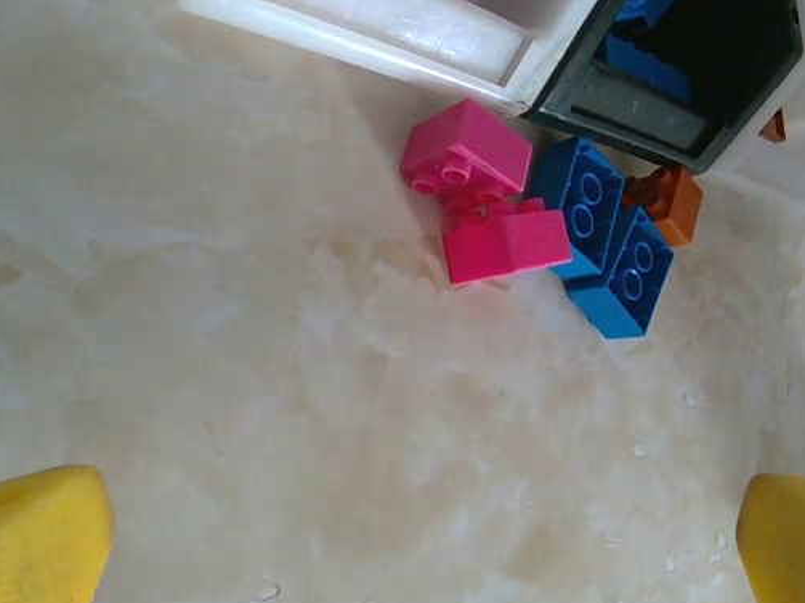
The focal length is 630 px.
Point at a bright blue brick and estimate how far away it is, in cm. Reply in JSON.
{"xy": [616, 300], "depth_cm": 25.3}
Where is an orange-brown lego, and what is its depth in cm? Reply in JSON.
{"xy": [671, 194], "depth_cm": 27.4}
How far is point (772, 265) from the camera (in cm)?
39.8
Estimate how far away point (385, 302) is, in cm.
21.2
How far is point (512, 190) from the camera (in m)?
0.215
